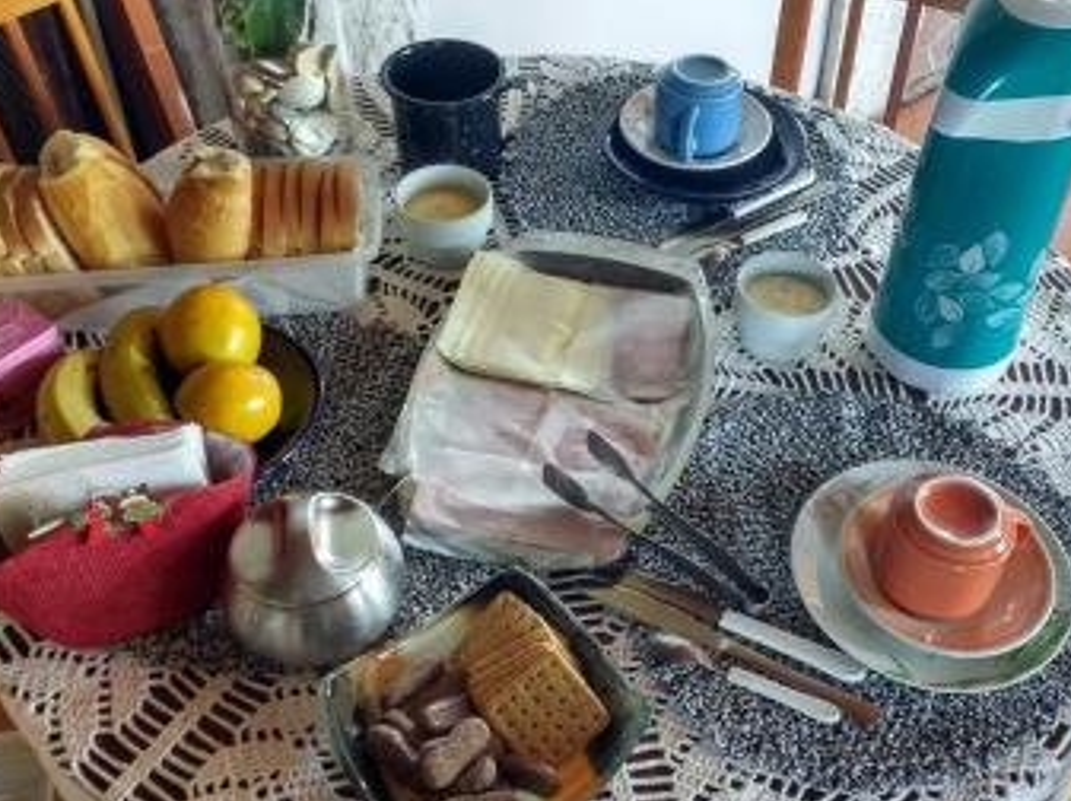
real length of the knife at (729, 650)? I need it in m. Measured end to end, the knife at (729, 650) is approximately 0.201 m.
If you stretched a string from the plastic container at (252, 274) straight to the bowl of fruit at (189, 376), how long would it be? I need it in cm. The distance of the plastic container at (252, 274) from the bowl of fruit at (189, 376) is about 11.7 cm.
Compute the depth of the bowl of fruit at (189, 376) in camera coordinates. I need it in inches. Along the camera's viewing axis, the bowl of fruit at (189, 376) is 50.6 in out.
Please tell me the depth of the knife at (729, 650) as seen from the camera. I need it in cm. Looking through the camera, the knife at (729, 650) is about 120.1 cm away.
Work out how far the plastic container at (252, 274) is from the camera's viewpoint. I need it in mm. Along the camera's viewing axis, the plastic container at (252, 274) is 1372 mm out.
